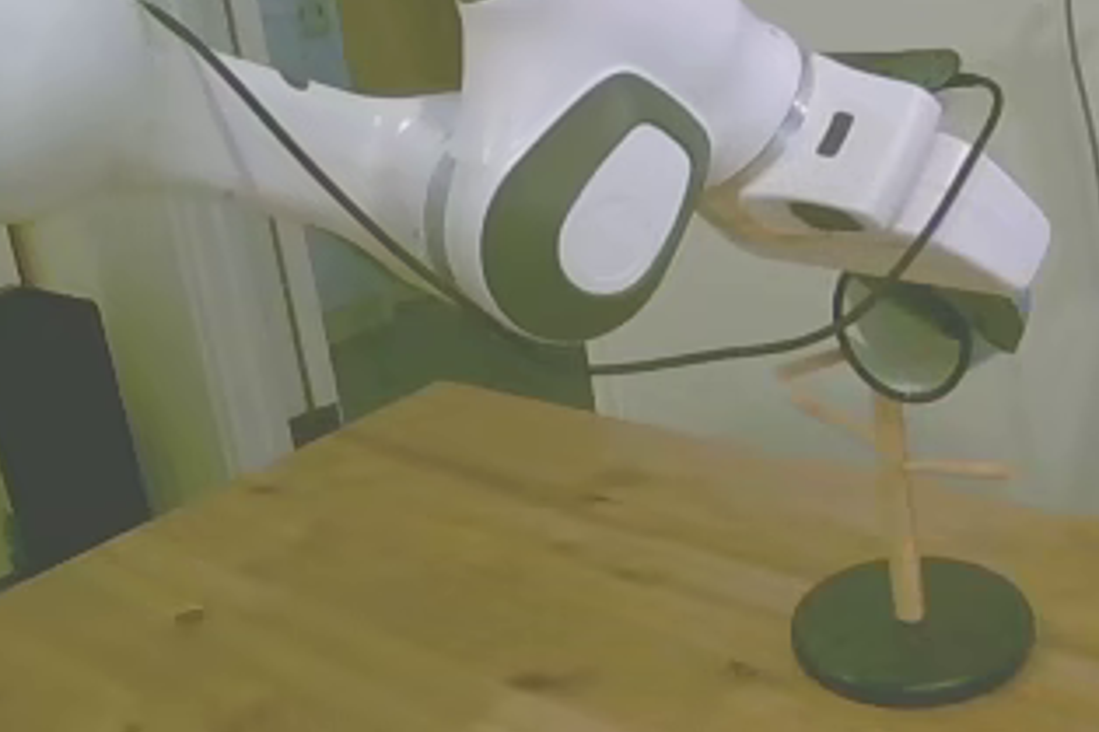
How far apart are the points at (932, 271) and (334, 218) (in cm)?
27.1
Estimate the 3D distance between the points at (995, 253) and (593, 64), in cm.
19.0
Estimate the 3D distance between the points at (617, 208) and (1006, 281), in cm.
17.7
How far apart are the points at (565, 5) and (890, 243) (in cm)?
19.3
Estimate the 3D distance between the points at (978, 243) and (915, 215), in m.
0.03
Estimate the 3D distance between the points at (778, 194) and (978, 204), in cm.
8.4
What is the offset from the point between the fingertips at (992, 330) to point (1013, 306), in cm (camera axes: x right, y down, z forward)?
0.3, -1.5, -3.0
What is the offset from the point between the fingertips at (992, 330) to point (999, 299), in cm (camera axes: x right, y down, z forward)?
-0.7, -1.9, -4.1
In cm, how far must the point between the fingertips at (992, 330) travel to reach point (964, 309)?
5.7
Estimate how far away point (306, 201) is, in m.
0.59
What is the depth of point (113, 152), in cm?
46.3
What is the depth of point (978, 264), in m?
0.58
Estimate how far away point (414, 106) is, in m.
0.61
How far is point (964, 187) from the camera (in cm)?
57.4
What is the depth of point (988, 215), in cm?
57.8
